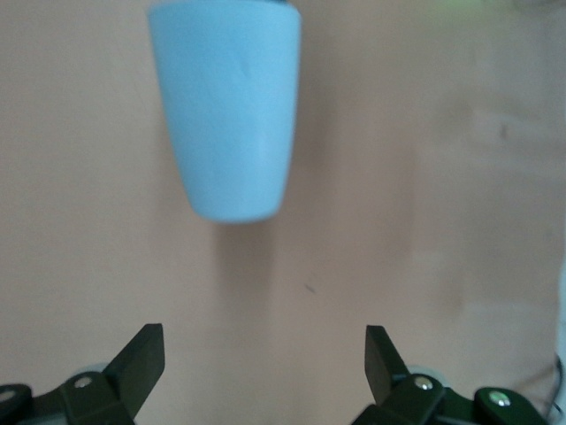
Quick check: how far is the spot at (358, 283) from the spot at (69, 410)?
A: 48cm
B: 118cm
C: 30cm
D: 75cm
A

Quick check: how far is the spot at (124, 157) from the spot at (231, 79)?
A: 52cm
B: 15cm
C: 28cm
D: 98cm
C

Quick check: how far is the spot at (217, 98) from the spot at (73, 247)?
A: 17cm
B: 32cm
B

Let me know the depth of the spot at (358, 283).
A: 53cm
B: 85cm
A

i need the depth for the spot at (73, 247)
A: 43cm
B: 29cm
A

